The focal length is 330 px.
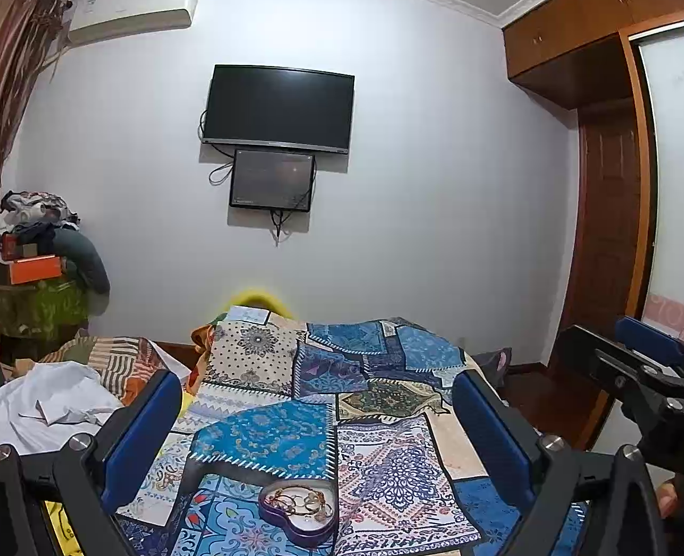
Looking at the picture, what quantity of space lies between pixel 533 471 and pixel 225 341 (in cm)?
81.7

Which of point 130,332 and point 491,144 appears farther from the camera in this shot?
point 491,144

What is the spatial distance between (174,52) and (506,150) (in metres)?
2.06

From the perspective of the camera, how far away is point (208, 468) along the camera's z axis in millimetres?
386

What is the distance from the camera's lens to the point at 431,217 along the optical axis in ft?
5.78

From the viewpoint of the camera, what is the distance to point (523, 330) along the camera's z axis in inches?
81.27

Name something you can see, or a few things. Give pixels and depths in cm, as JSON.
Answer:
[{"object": "purple heart-shaped box", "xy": [300, 514], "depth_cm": 31.7}, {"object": "patchwork bedspread", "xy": [384, 475], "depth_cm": 38.8}]

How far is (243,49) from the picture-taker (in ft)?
4.56

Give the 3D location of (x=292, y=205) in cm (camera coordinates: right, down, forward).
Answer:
(-23.7, -35.2, 153.7)

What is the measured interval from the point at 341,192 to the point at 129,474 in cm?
165.2

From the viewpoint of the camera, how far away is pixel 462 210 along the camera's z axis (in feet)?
5.87

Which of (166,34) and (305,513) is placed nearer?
(305,513)

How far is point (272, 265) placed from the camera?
1653 mm

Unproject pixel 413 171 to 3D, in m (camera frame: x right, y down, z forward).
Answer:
(0.396, -0.578, 1.693)

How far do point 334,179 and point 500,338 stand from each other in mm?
1506

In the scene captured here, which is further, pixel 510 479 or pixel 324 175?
pixel 324 175

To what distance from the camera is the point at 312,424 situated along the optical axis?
0.55 metres

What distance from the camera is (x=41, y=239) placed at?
102.2cm
